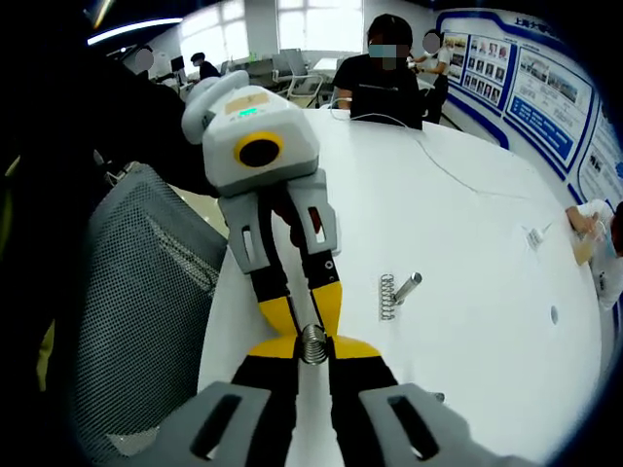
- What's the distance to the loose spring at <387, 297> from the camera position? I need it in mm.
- 221mm
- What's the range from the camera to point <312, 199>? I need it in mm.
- 145mm
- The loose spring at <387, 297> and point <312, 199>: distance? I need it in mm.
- 148mm
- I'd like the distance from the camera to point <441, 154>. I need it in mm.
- 420mm
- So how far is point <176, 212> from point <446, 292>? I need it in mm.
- 347mm
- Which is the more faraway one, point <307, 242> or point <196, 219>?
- point <196, 219>
